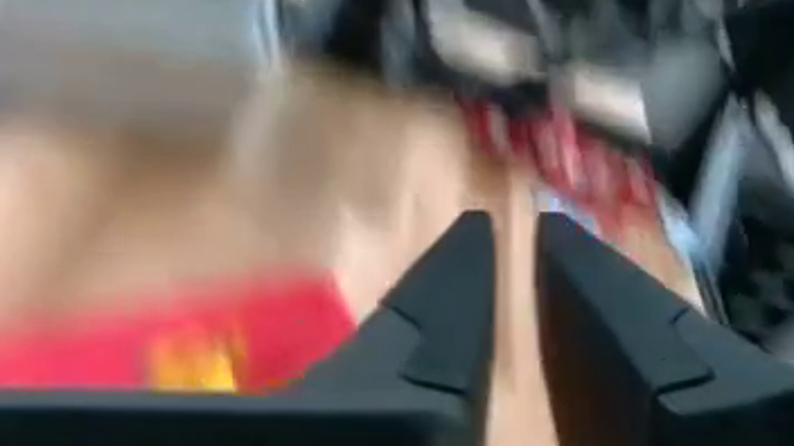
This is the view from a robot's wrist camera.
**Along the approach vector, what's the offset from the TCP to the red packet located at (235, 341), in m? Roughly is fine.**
Around 0.22 metres forward.

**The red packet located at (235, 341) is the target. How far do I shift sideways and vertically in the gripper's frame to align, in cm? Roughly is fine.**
Move the gripper 12 centimetres left and 18 centimetres down.

